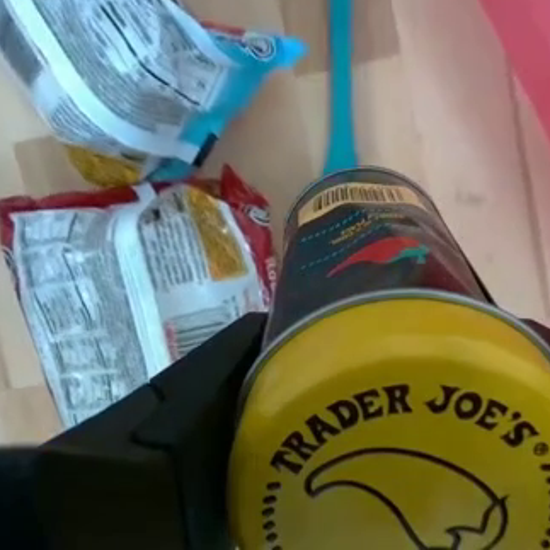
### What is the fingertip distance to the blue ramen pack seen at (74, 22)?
0.149 m.

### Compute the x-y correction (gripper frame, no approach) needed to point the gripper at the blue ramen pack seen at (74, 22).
Left 0.096 m / up 0.061 m.

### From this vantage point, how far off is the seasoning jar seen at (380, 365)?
0.063 m.

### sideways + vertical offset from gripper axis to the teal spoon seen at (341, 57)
Left 0.010 m / up 0.049 m.

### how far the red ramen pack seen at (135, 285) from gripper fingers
0.127 m.

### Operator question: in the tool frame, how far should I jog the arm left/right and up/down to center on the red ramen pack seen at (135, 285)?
Left 0.085 m / down 0.029 m.

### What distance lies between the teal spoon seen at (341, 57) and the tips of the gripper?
0.157 m.

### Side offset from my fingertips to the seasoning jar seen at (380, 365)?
Left 0.006 m.

